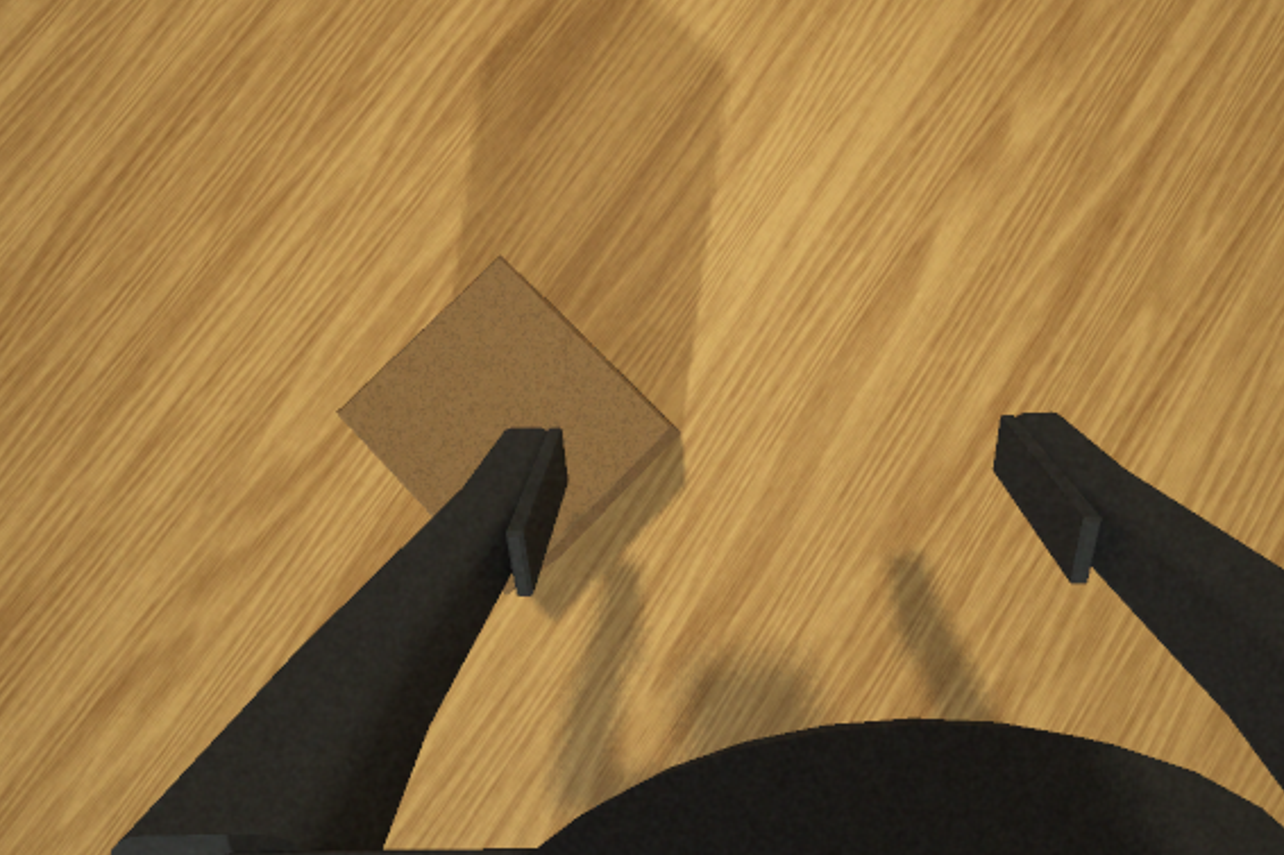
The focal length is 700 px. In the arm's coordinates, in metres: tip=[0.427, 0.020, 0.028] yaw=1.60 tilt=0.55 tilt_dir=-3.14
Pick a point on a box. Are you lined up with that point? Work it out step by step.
Box: pixel (507, 384)
Where the gripper would land: (740, 450)
Offset right in the picture: about -0.061 m
Offset up in the picture: about 0.019 m
Picture right, in the arm's axes = (cos(yaw), sin(yaw)) = (cos(1.60), sin(1.60)) = (-0.029, 1.000)
Picture up, in the arm's axes = (-sin(yaw), cos(yaw)) = (-1.000, -0.029)
Move = offset right * picture right + offset up * picture up = -0.061 * (-0.029, 1.000) + 0.019 * (-1.000, -0.029) = (-0.017, -0.062) m
New position = tip + move = (0.427, 0.020) + (-0.017, -0.062) = (0.410, -0.042) m
Distance to move = sqrt((-0.017)^2 + (-0.062)^2) = 0.064 m
Lined up (within 0.02 m)? 0.064 >= 0.02, so no
